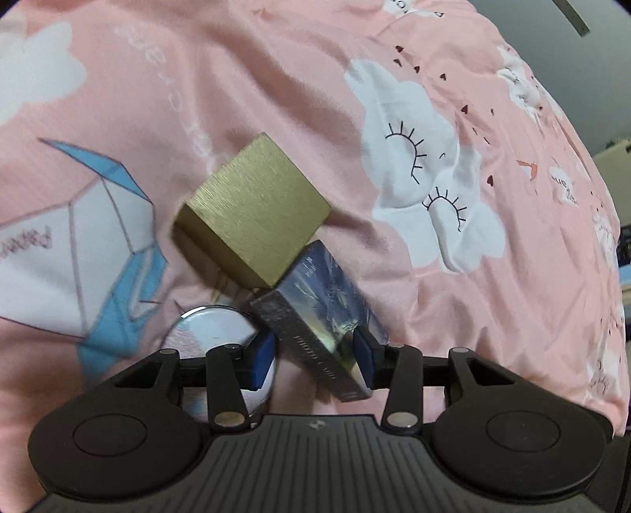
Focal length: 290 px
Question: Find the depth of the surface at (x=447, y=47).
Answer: 34.9 cm

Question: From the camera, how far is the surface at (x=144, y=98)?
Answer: 11.8 cm

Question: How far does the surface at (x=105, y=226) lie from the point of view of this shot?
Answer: 9.5 cm

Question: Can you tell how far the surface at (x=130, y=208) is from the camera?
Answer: 11.0 cm

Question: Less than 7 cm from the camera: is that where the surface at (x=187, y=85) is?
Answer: no

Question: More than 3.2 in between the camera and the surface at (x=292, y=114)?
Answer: yes

